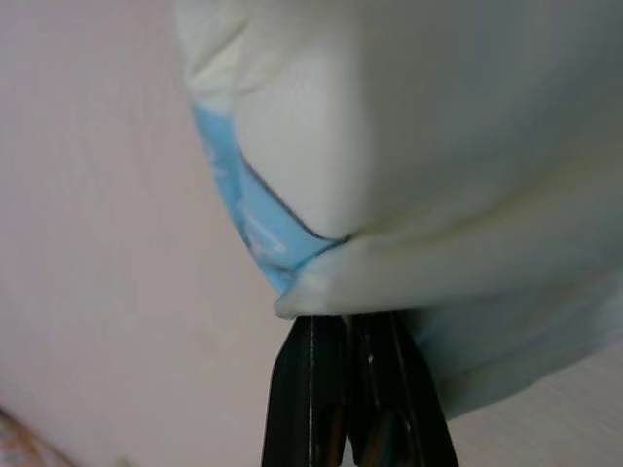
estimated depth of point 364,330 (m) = 0.075
